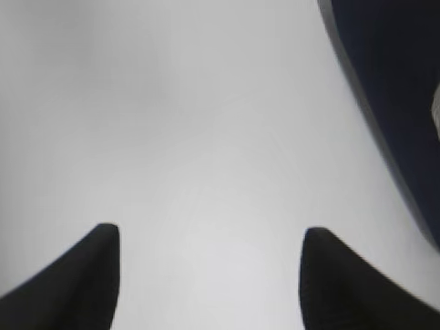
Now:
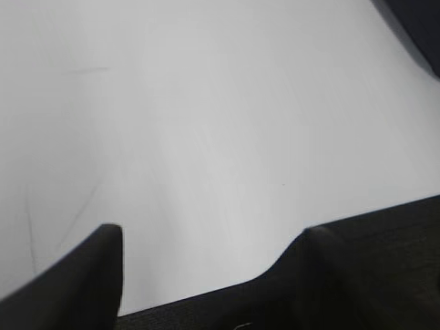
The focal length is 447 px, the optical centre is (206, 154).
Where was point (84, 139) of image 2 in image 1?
out of view
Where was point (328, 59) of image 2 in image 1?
hidden
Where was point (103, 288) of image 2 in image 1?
on the gripper
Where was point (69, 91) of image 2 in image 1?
hidden
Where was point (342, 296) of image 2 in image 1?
on the gripper
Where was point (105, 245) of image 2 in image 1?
on the gripper
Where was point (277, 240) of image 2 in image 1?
out of view
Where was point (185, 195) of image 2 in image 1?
out of view
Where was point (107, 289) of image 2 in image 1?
on the gripper
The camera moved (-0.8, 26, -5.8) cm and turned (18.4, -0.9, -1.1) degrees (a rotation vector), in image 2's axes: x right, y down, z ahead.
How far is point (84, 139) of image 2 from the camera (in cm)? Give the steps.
Match in image 1: out of view, so can't triangulate
Estimated depth ~ 33.0 cm
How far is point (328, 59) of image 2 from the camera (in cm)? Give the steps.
Match in image 1: hidden, so can't triangulate
Estimated depth ~ 36.9 cm
